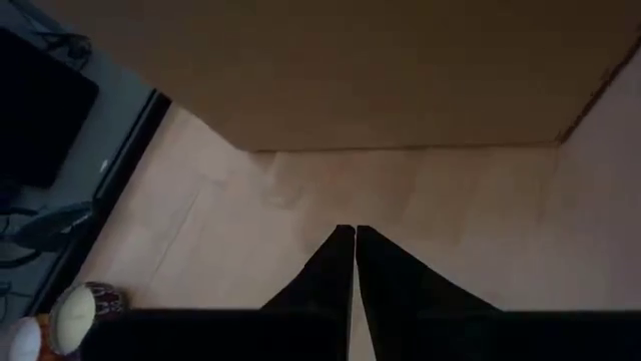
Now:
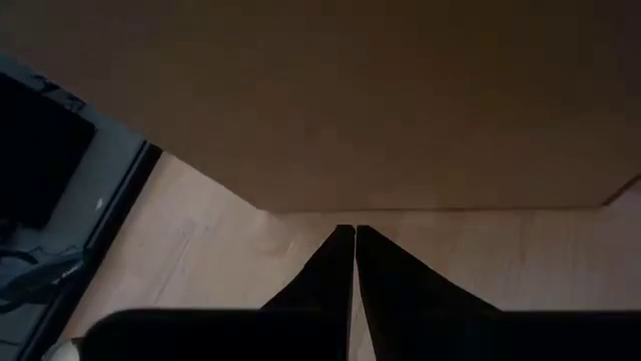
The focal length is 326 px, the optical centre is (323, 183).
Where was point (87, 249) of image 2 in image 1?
[96, 199]
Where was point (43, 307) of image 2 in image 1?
[54, 256]
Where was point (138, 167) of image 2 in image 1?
[146, 120]
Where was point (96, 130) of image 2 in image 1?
[98, 90]
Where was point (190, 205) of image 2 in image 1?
[199, 158]
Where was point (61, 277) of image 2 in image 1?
[72, 225]
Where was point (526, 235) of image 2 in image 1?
[546, 194]
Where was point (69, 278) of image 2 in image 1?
[79, 227]
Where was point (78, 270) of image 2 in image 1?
[88, 219]
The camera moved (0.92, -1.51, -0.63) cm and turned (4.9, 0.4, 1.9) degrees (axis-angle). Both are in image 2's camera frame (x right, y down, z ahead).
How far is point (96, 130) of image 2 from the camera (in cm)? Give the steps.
Same point in image 1: (98, 90)
Lens distortion: small
Without the rotation = (98, 90) rotated by (-4.9, -0.4, -1.9) degrees = (97, 126)
Shift in y = 126 - 130 = -4 px, too small to triangulate
Estimated depth ≈ 191.4 cm
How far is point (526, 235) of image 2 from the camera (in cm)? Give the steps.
Same point in image 1: (546, 194)
Lens distortion: small
Without the rotation = (546, 194) rotated by (-4.9, -0.4, -1.9) degrees = (545, 215)
Shift in y = 215 - 235 = -20 px
Pixels from centre = 215 - 183 = 32 px
Depth = (focal length × move down - pixels from centre × move ahead) / shift = (326 × (-1.51) - 32 × (-0.63)) / (-20) = (-492.26 - (-20.16)) / (-20) = -472.1 / (-20) = 23.6 cm
